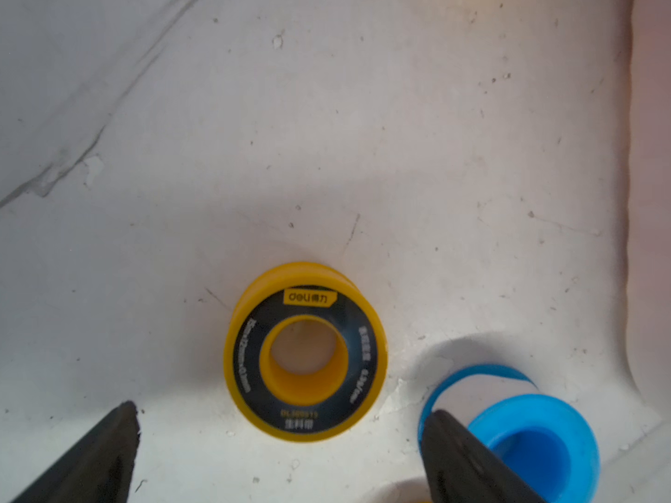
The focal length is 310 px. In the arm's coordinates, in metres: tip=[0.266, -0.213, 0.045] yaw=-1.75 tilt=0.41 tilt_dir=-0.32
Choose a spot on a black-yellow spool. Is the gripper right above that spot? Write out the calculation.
Black-yellow spool: pixel (304, 353)
Spot straight below the gripper: (290, 409)
Offset right in the picture ≈ 0.007 m
Offset up in the picture ≈ 0.012 m
Picture right, in the arm's axes = (cos(yaw), sin(yaw)) = (cos(-1.75), sin(-1.75)) = (-0.178, -0.984)
Picture up, in the arm's axes = (-sin(yaw), cos(yaw)) = (0.984, -0.178)
Move = offset right * picture right + offset up * picture up = 0.007 * (-0.178, -0.984) + 0.012 * (0.984, -0.178) = (0.011, -0.009) m
New position = tip + move = (0.266, -0.213) + (0.011, -0.009) = (0.277, -0.222) m
Length of the move = sqrt(0.011^2 + (-0.009)^2) = 0.014 m
Lined up (within 0.02 m)? 0.014 < 0.02, so yes
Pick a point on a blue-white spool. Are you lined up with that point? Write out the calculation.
Blue-white spool: pixel (538, 444)
Spot straight below the gripper: (290, 409)
Offset right in the picture ≈ 0.094 m
Offset up in the picture ≈ -0.020 m
Picture right, in the arm's axes = (cos(yaw), sin(yaw)) = (cos(-1.75), sin(-1.75)) = (-0.178, -0.984)
Picture up, in the arm's axes = (-sin(yaw), cos(yaw)) = (0.984, -0.178)
Move = offset right * picture right + offset up * picture up = 0.094 * (-0.178, -0.984) + (-0.020) * (0.984, -0.178) = (-0.036, -0.089) m
New position = tip + move = (0.266, -0.213) + (-0.036, -0.089) = (0.230, -0.302) m
Length of the move = sqrt((-0.036)^2 + (-0.089)^2) = 0.096 m
Lined up (within 0.02 m)? 0.096 >= 0.02, so no
